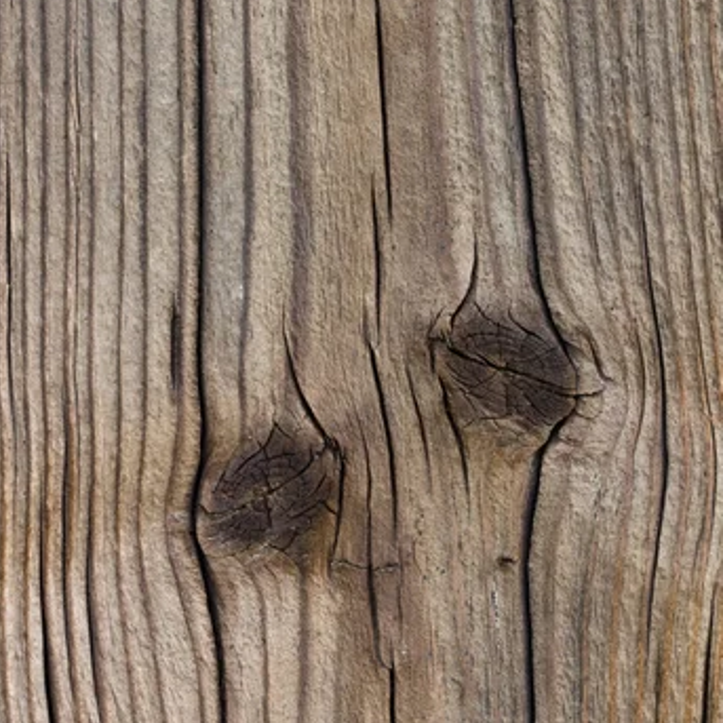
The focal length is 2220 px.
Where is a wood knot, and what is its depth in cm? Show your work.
Position in the image: (504, 372)
Endpoints: (435, 331), (570, 412)
Span in pixels = √((570 − 435)² + (412 − 331)²) = 157 px
Actual span ≈ 2.6 cm
Depth = focal length × actual span / span in pixels = 2220 × 2.6 / 157 = 36.8 cm
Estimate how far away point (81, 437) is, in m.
0.37
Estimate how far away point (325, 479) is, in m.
0.37
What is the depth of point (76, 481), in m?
0.37
